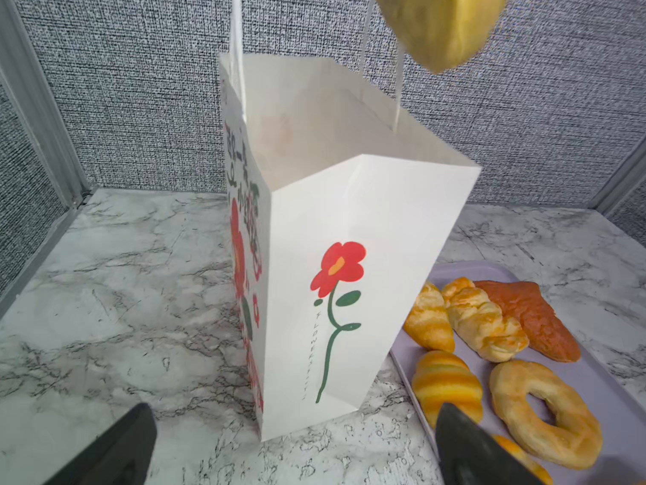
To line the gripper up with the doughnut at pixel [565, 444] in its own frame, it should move 0.27 metres to the right and 0.19 metres down.
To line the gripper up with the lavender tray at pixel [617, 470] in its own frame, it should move 0.34 metres to the right and 0.23 metres down.
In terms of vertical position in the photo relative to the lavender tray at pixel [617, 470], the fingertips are further up.
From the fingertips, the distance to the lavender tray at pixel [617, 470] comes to 0.42 metres.
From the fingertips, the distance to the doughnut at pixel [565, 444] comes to 0.35 metres.
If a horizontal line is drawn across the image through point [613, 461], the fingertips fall above it.
